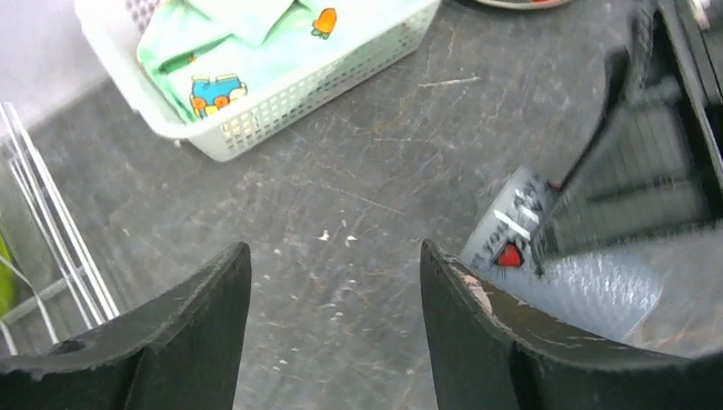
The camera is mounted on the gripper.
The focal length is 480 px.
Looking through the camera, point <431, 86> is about 21.2in away.
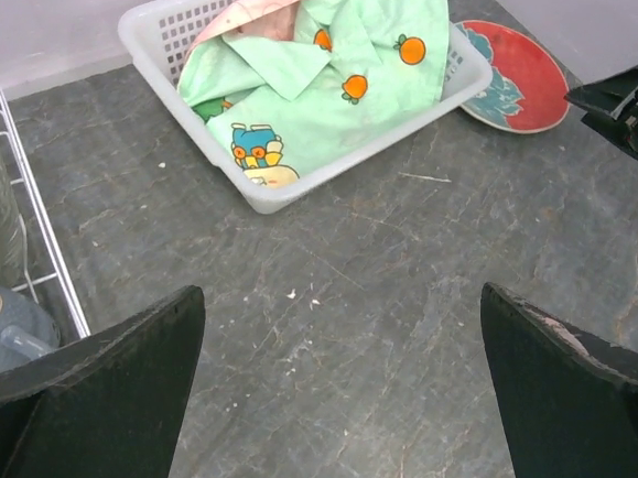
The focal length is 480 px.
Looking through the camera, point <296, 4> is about 22.9in away.
